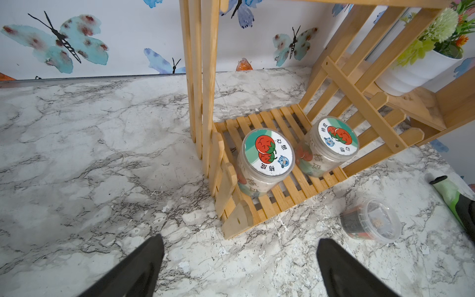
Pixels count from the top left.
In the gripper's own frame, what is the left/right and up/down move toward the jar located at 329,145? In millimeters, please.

148 mm to the right / 29 mm down

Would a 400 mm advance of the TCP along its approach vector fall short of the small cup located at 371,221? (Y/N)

N

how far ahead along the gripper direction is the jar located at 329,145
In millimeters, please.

about 187 mm

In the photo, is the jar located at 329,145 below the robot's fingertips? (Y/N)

N

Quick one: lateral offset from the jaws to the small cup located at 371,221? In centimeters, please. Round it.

23 cm to the right

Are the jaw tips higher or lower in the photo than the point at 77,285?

higher

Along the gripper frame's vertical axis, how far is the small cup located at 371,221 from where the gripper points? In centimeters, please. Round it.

14 cm down

